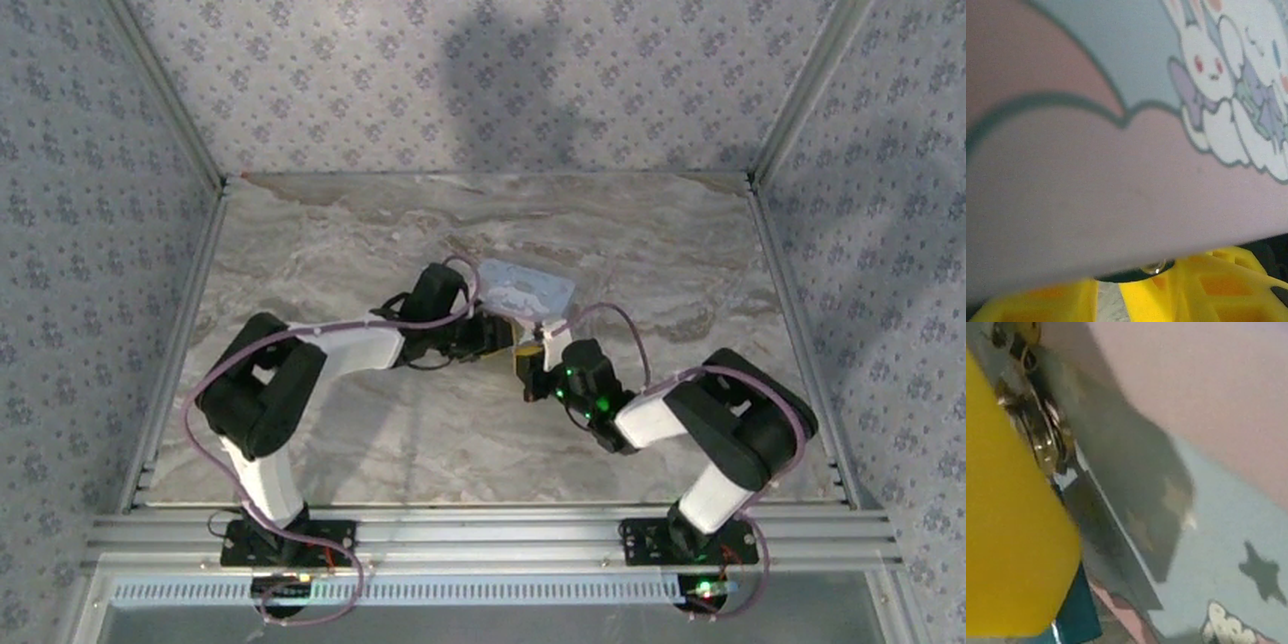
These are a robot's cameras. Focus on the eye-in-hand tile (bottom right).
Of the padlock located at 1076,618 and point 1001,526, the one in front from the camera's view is point 1001,526.
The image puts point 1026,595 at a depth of 7.1 cm.
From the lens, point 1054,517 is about 7.3 cm away.
